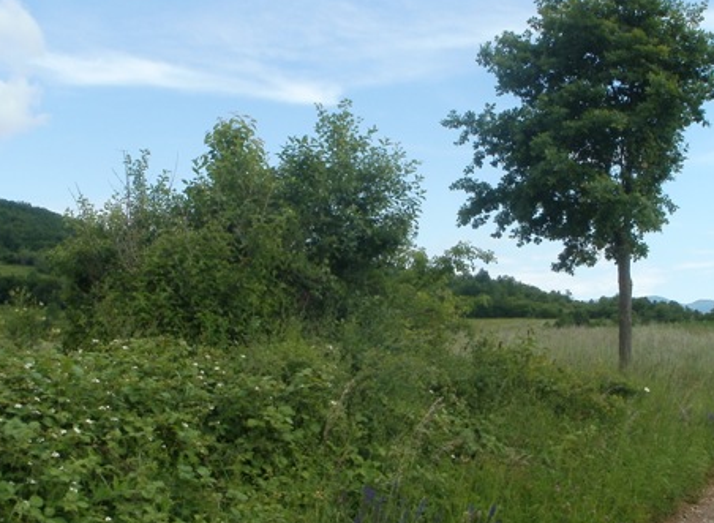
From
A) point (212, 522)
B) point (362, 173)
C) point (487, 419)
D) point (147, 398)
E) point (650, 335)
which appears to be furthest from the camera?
point (650, 335)

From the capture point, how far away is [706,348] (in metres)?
24.7

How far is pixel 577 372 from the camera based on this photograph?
39.4 feet

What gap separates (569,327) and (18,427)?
67.8 ft

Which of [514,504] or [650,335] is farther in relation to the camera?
[650,335]

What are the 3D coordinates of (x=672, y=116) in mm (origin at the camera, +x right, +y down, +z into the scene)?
(4718, -2176, 14726)

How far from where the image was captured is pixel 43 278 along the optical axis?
12584 millimetres

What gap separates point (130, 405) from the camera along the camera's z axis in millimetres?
6865

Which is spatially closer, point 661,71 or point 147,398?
point 147,398

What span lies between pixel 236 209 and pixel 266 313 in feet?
4.81

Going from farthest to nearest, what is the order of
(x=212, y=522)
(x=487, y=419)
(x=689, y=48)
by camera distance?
(x=689, y=48)
(x=487, y=419)
(x=212, y=522)

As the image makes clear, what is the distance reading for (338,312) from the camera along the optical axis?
40.1 ft

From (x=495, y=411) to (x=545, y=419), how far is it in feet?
1.69

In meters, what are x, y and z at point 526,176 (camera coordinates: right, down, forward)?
(2.61, -1.31, 15.14)

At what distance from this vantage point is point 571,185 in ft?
49.0

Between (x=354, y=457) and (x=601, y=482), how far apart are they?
6.90 ft

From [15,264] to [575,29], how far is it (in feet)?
29.1

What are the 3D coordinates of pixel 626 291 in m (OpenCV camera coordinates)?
(4.35, 0.48, 15.90)

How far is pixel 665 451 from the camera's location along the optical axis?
9521 mm

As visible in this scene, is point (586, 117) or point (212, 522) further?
point (586, 117)

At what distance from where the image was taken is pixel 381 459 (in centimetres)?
760

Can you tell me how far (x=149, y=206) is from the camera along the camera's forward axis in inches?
477

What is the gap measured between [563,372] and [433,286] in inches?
145
